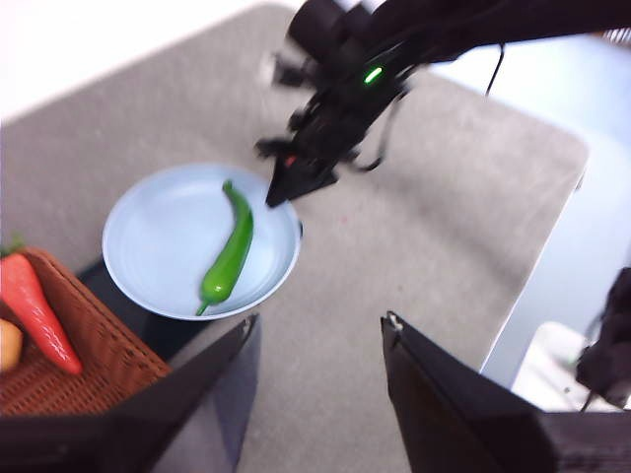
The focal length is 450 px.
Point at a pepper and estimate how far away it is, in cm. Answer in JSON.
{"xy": [229, 253], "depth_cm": 55.9}
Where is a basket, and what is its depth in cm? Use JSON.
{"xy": [88, 345], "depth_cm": 46.6}
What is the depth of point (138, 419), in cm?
6.5
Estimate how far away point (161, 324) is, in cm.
50.8
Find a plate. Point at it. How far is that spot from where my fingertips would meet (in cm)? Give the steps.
Where the fingertips would meet: pixel (322, 327), depth ≈ 13.3 cm
Plate: pixel (159, 231), depth ≈ 59.1 cm
Ahead = object depth - fingertip depth = 59.1 - 13.3 = 45.8 cm
Right of the fingertips ≈ -21.6 cm
Down from the fingertips ≈ -3.5 cm
Straight-line distance = sqrt(ahead^2 + right^2 + down^2) = sqrt(45.8^2 + (-21.6)^2 + (-3.5)^2) = 50.8 cm
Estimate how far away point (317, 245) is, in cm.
60.4
